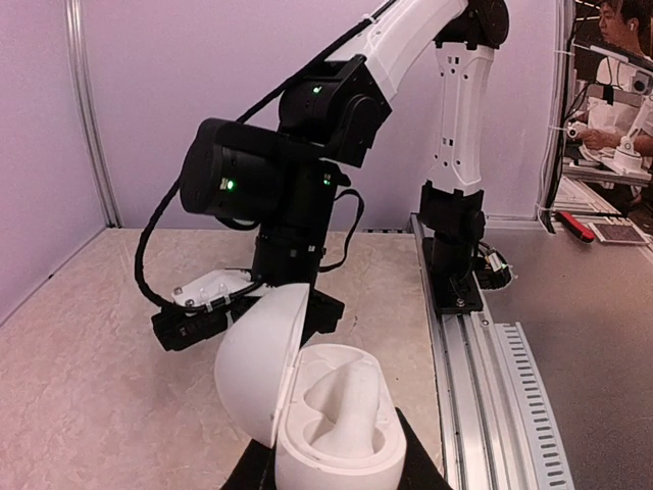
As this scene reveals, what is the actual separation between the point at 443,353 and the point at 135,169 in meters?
0.76

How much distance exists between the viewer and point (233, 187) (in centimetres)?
23.0

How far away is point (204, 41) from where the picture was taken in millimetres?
606

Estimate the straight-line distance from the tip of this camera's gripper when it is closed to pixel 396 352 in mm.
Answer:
340

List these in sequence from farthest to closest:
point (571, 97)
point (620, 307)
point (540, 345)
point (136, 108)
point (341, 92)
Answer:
point (136, 108) → point (571, 97) → point (620, 307) → point (540, 345) → point (341, 92)

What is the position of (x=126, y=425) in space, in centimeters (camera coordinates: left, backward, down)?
(22.2, -32.1, 19.8)

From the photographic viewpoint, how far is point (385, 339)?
1.434 feet

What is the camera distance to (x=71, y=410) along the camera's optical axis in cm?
32.6

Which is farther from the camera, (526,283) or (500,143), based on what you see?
(500,143)

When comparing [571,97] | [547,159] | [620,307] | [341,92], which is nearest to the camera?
[341,92]

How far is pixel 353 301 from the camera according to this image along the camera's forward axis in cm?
50.6

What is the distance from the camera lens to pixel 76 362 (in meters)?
0.39

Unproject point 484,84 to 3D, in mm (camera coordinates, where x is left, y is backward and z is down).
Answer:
(-194, -387, -200)

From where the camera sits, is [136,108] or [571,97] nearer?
[571,97]

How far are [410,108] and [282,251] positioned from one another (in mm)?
480

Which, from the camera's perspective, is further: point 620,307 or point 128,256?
point 128,256

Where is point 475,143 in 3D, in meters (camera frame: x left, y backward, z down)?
(-0.191, -0.425, -0.131)

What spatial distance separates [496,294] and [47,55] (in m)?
0.98

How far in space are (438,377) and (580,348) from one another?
206 millimetres

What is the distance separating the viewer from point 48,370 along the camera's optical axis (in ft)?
1.24

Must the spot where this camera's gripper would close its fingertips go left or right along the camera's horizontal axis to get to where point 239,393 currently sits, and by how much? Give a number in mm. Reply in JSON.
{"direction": "left", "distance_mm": 21}

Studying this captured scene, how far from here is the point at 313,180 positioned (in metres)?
0.27

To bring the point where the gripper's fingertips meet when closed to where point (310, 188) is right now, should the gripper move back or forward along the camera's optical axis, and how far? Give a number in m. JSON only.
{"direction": "forward", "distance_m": 0.175}

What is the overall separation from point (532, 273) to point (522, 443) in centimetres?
32.3

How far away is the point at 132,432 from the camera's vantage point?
31.4 centimetres

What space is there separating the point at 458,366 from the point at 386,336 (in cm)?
10.1

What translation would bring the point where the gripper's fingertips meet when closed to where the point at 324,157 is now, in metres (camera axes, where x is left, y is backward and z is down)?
(0.003, -0.169, -0.116)
